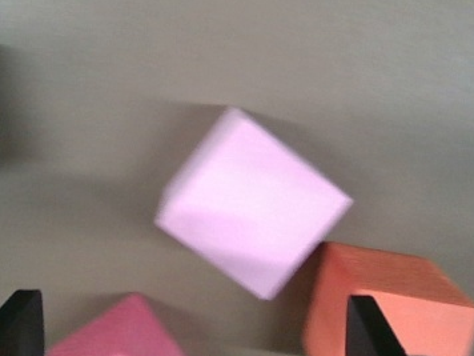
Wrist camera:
the orange block or the pink cube at pixel (245, 203) closer to fingers
=> the pink cube
